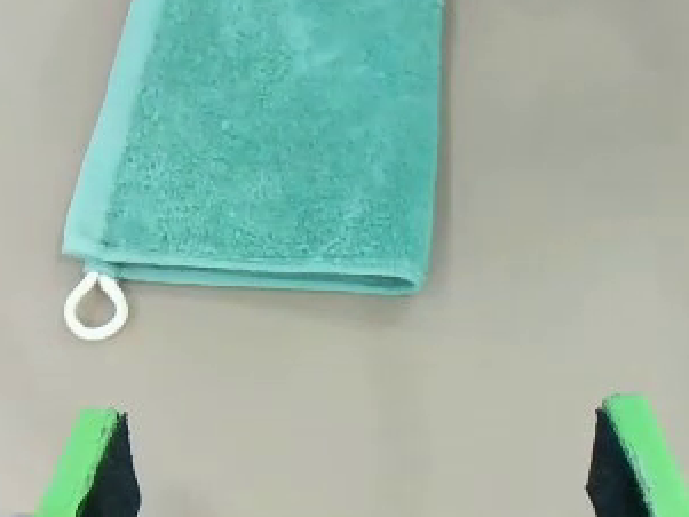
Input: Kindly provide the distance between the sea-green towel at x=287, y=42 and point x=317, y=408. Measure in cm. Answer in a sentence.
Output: From the sea-green towel at x=287, y=42 to point x=317, y=408 it is 19.6 cm.
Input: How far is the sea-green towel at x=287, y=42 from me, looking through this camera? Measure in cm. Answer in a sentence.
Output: From the lens, the sea-green towel at x=287, y=42 is about 43.4 cm away.
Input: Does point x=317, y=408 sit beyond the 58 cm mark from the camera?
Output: nope
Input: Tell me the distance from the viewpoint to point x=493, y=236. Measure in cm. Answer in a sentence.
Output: Measured from the camera, point x=493, y=236 is 39.6 cm away.
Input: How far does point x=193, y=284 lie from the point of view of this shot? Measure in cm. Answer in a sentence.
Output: Point x=193, y=284 lies at roughly 38.2 cm from the camera.
